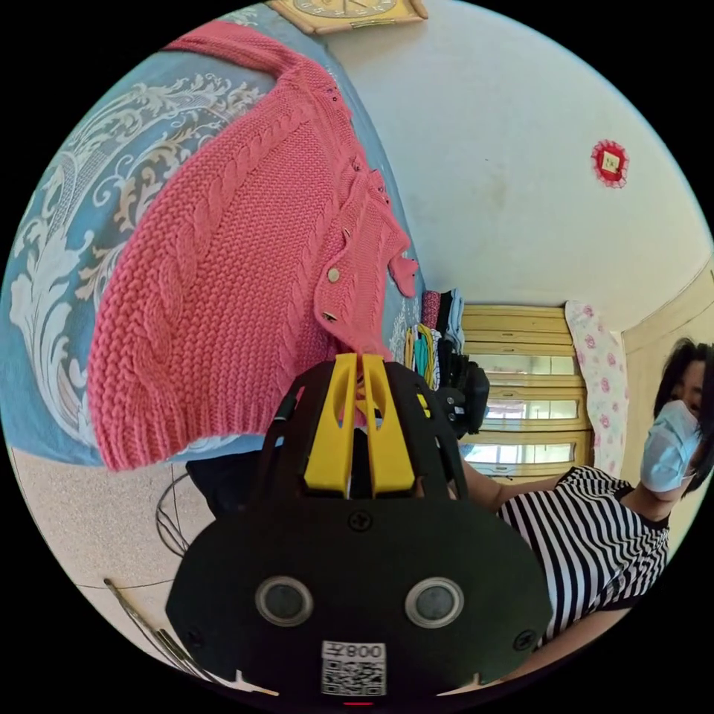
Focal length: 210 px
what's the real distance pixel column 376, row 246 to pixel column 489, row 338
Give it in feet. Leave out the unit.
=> 4.8
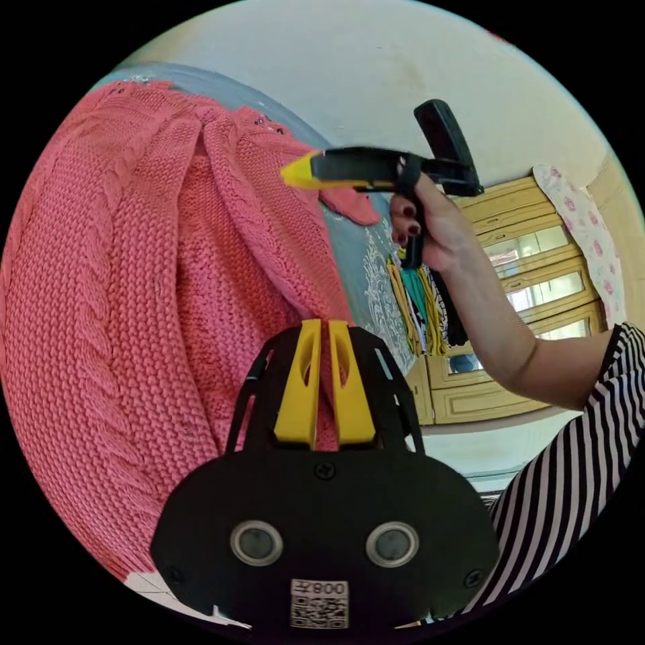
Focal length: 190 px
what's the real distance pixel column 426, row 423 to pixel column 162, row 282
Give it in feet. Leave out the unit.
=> 6.0
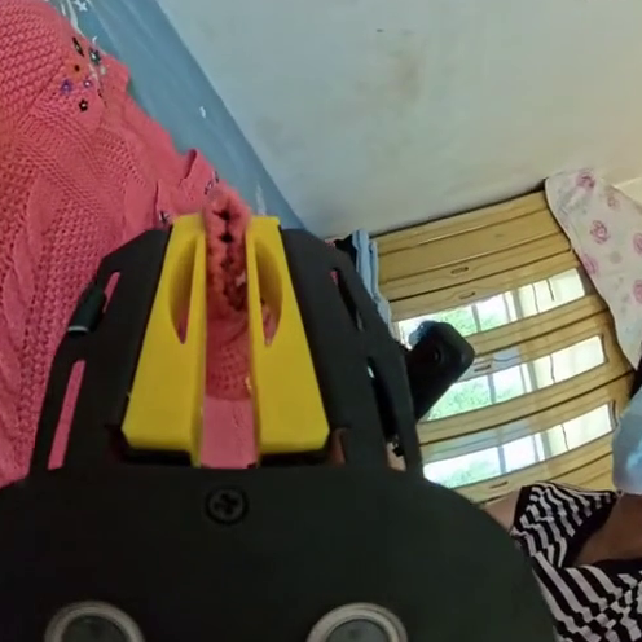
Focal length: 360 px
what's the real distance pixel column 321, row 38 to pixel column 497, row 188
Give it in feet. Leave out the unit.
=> 4.5
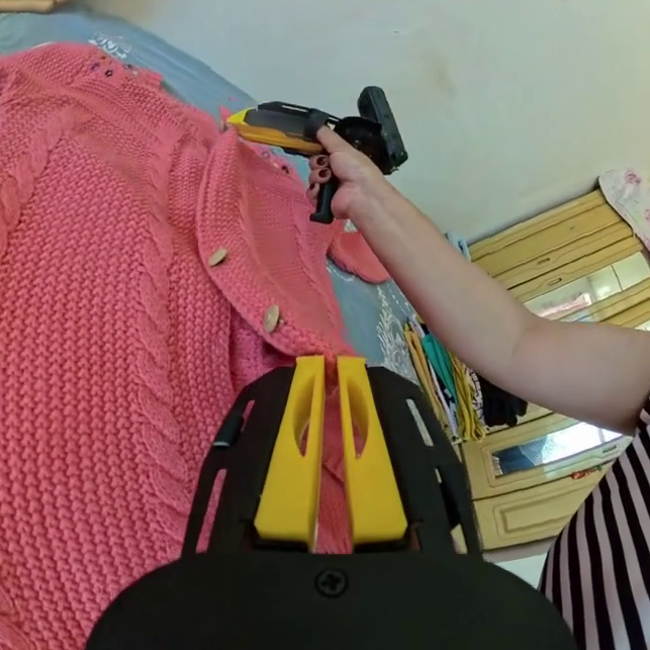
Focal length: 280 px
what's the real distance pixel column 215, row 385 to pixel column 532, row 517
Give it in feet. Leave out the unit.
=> 5.9
